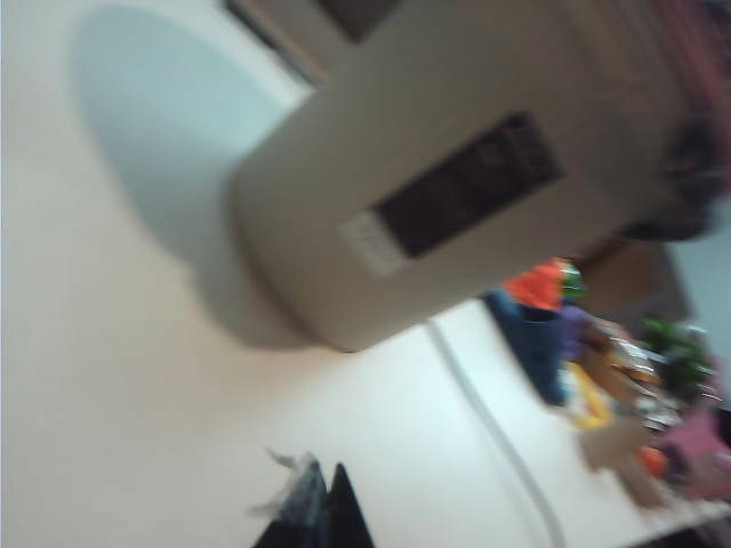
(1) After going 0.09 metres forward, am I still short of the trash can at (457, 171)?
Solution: Yep.
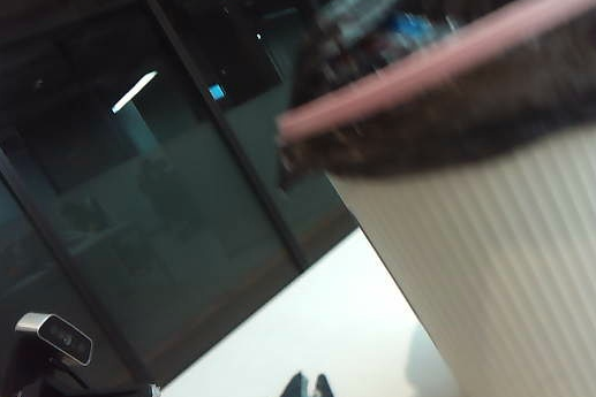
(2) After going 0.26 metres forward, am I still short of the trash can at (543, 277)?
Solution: Nope.
